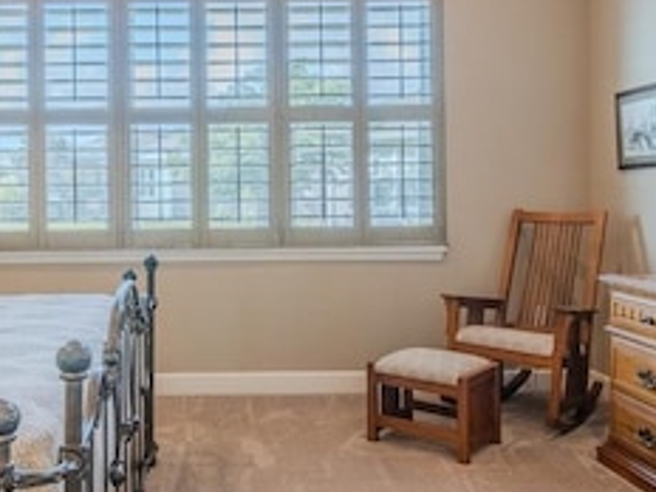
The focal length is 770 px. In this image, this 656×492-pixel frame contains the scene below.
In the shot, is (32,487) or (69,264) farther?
(69,264)

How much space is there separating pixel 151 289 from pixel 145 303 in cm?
13

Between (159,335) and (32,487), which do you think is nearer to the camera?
(32,487)

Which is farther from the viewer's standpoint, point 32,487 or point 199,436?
point 199,436

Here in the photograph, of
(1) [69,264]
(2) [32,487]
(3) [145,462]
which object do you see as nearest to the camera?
(2) [32,487]

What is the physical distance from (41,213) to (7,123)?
1.88 ft

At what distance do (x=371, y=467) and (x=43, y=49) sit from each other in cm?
291

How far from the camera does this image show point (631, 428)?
353 centimetres

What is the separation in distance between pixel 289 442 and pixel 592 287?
1.89 metres

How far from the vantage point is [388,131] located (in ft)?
15.4

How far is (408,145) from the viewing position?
4.71 metres

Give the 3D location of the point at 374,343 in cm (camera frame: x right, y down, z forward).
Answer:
(24, 56, 468)

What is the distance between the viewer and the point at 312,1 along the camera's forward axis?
14.8ft

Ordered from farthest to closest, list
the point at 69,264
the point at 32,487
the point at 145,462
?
1. the point at 69,264
2. the point at 145,462
3. the point at 32,487

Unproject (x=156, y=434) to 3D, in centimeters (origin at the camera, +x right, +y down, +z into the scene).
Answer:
(-88, 93, 384)

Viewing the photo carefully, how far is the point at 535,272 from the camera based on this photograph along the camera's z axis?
15.4 feet

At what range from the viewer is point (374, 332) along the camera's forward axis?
4687 mm

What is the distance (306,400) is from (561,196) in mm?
1948

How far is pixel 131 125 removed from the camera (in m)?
4.40

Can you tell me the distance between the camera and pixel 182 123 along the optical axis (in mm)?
4450

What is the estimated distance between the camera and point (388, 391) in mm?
3950

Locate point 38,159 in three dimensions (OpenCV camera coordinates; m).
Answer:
(-1.73, -0.51, 4.31)

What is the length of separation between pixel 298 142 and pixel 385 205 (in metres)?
0.65
